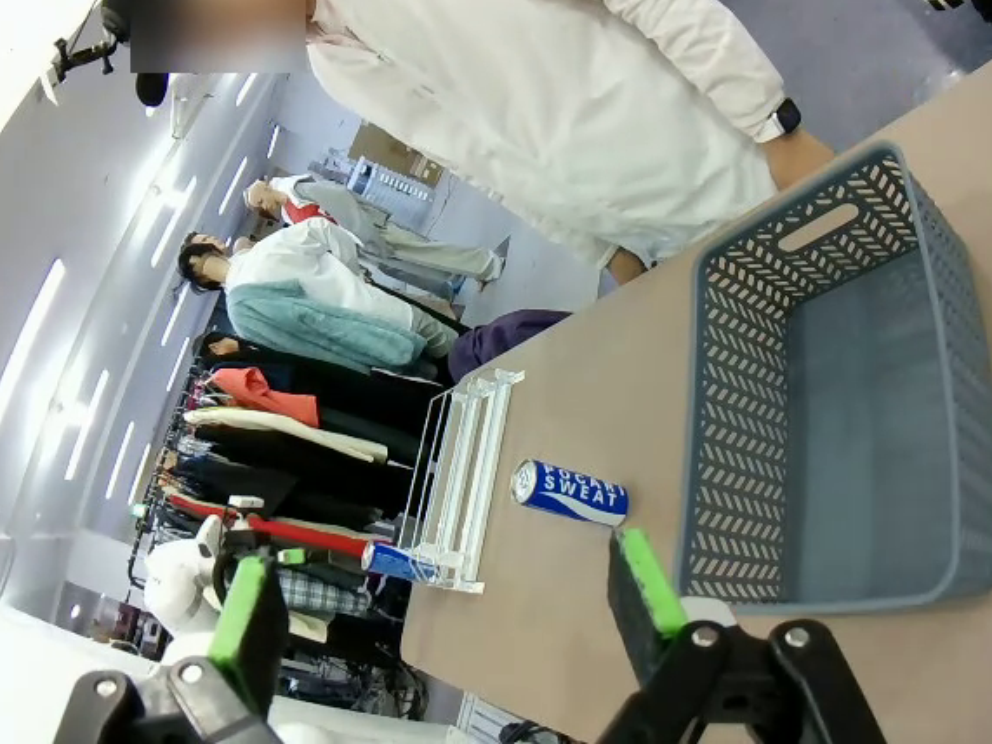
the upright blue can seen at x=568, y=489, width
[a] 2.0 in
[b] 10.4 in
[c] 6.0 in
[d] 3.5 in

a

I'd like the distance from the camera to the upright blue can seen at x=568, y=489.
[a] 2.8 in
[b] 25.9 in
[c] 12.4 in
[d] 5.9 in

b

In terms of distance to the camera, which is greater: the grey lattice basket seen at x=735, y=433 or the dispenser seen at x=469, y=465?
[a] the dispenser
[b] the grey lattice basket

a

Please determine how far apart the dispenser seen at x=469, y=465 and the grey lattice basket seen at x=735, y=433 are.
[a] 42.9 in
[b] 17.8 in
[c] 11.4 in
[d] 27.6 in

d

